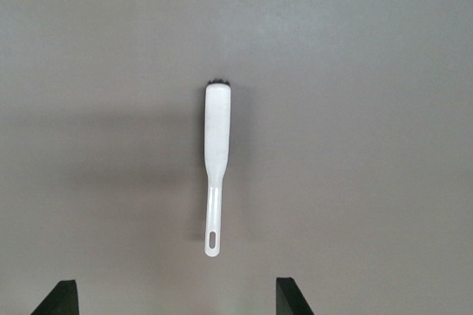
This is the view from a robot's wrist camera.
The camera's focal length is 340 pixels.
Q1. Which direction and how far sideways to align the fingertips with the white component located at (217, 92)?
A. left by 4.2 centimeters
B. right by 4.2 centimeters
A1. B

Q2. How far do you have to raise or lower the gripper, in its own frame, to point straight at the white component located at (217, 92)?
A. down by 12.3 centimeters
B. up by 12.3 centimeters
A2. B

Q3. How far is the white component located at (217, 92) beyond where the jaws currently end, along the gripper axis?
A. 16.9 centimeters
B. 36.7 centimeters
C. 7.8 centimeters
D. 3.6 centimeters
A3. B

